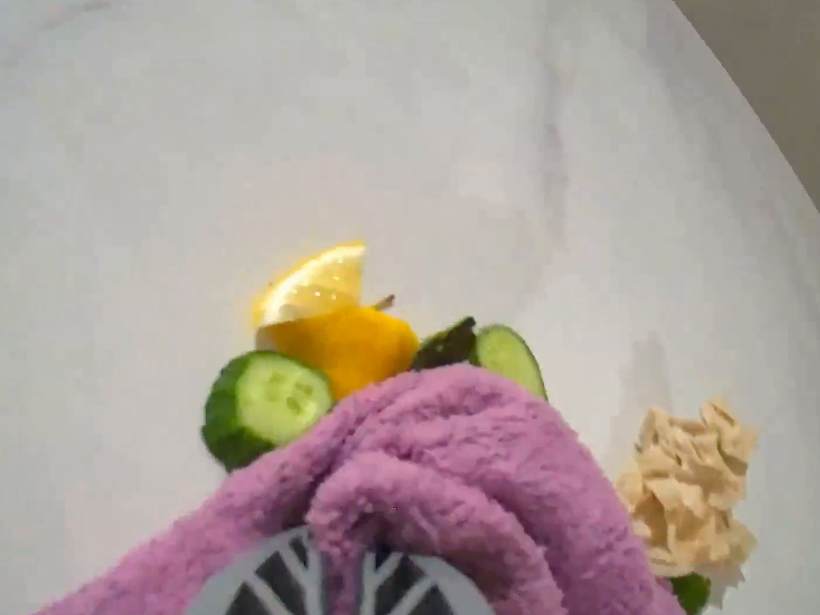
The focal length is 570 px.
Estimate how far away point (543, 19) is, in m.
0.31
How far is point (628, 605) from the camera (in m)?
0.09
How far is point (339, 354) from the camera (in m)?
0.13
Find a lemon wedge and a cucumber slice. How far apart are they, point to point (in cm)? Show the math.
Lemon wedge: at (322, 283), depth ≈ 12.2 cm
Cucumber slice: at (264, 399), depth ≈ 11.4 cm
Gap in the image plane ≈ 2.7 cm
Depth gap = 12.2 - 11.4 = 0.8 cm
Total distance = sqrt(gap in the image plane^2 + depth gap^2) = sqrt(2.7^2 + 0.8^2) = 2.8 cm
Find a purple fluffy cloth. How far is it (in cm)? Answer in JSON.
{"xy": [452, 465], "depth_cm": 10.4}
